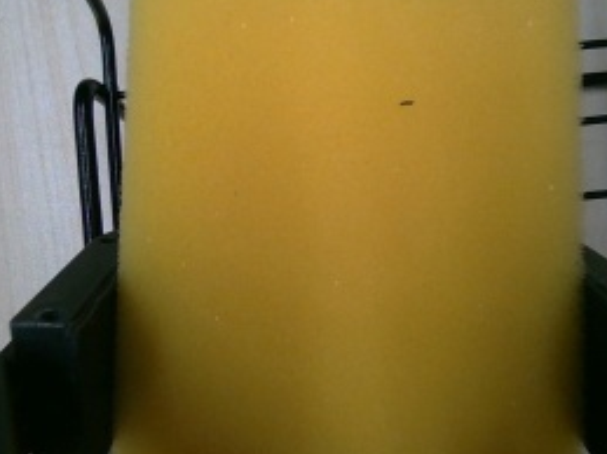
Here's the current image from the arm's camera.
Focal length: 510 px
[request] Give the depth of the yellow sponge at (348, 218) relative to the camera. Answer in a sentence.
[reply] The z-distance from the camera to the yellow sponge at (348, 218) is 6.3 centimetres.
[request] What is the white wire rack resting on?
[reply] The wire rack is black, not white, and it is against a pale wood-look surface.
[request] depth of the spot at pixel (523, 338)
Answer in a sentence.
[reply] From the viewpoint of this photo, the spot at pixel (523, 338) is 6.6 centimetres away.
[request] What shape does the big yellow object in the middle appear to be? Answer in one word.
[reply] Rectangular
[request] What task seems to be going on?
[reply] Gripping and moving a sponge
